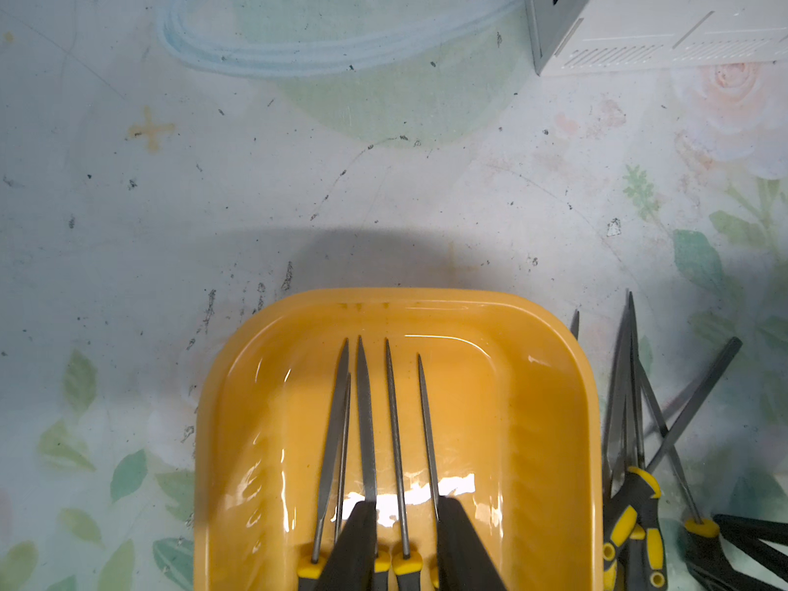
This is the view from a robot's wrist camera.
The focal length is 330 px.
<question>lateral/vertical alignment correction for the tall white slotted organiser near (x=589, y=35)
Answer in a sentence.</question>
<answer>Move 4.1 inches right and 5.4 inches up to align with the tall white slotted organiser.</answer>
<question>find the forward offset of the tall white slotted organiser from the fingertips along the gripper's pointing direction
Tell me briefly.</question>
<answer>Estimated 6.8 inches.</answer>
<question>Relative to where the hand is now, is the tray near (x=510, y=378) left or right? Tell me briefly.</question>
<answer>For the tray, it's right.</answer>
